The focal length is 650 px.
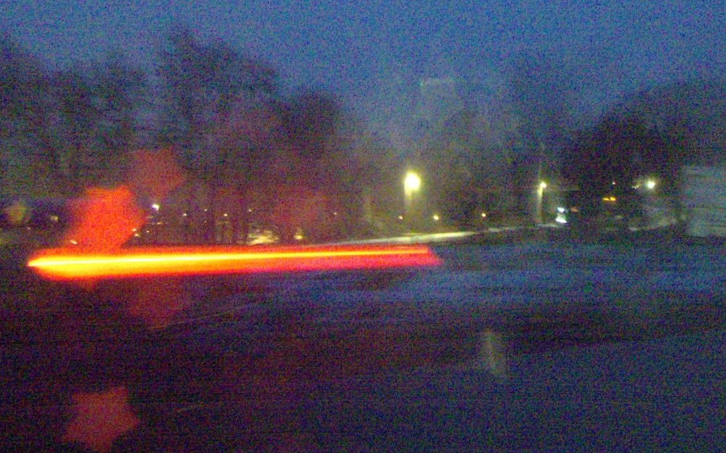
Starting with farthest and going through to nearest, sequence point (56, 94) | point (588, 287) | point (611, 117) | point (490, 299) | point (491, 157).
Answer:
point (56, 94) > point (611, 117) > point (491, 157) > point (588, 287) > point (490, 299)

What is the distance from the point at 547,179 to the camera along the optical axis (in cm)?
4356

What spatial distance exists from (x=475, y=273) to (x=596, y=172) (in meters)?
46.1

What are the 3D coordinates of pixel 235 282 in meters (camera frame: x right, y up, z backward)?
(-0.50, -0.21, -2.62)

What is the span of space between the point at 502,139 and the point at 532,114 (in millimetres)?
2774

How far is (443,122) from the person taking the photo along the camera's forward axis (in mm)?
42706

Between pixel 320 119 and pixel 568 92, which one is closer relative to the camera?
pixel 568 92

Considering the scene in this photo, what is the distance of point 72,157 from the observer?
65.9 m

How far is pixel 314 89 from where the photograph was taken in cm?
6999

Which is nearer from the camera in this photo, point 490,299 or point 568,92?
point 490,299

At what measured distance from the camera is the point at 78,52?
2120 inches

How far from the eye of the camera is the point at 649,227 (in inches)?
1797

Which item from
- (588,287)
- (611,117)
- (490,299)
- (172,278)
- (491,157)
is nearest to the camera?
(172,278)

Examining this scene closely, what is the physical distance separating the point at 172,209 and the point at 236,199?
26 cm

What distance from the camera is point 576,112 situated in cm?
4238

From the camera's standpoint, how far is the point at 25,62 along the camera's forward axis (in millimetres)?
51669

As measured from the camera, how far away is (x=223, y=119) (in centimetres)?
6117

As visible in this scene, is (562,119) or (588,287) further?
(562,119)

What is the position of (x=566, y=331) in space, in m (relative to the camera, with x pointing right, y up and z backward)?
(2.28, -1.13, -7.23)

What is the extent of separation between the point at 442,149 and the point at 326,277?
37422 mm

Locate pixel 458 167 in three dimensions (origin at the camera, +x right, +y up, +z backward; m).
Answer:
(5.93, 3.50, -39.97)

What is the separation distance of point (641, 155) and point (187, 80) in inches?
1481

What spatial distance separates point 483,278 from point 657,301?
6173 millimetres
